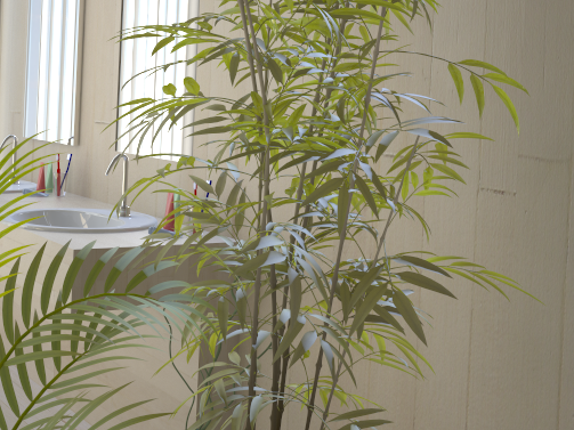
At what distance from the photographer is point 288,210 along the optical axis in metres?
2.88

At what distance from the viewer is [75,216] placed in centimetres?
361

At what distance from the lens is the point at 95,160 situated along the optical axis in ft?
13.4

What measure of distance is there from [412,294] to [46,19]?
2.71 m

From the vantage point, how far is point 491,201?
218 centimetres

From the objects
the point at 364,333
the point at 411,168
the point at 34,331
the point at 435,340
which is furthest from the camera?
the point at 435,340

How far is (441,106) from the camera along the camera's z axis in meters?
2.31

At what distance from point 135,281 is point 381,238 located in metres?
0.45

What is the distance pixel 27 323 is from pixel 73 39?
2823 millimetres

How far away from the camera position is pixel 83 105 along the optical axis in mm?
4191

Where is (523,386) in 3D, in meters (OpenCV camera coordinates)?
(0.49, 0.35, 2.12)

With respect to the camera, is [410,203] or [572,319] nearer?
[572,319]

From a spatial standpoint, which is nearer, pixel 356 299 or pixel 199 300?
pixel 356 299

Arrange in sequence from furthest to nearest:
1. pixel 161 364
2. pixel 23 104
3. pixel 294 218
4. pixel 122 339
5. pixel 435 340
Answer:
1. pixel 23 104
2. pixel 161 364
3. pixel 435 340
4. pixel 294 218
5. pixel 122 339

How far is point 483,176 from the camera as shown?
220 centimetres

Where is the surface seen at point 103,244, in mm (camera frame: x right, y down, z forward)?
(-520, 81, 2922)

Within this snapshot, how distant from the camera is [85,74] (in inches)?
165

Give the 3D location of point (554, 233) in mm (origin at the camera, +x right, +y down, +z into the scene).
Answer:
(540, 37, 2027)

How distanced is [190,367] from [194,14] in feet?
3.78

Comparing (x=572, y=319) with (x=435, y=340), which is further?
(x=435, y=340)

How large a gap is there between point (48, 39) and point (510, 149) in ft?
9.46

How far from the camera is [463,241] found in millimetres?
2258

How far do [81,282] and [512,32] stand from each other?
1.39m
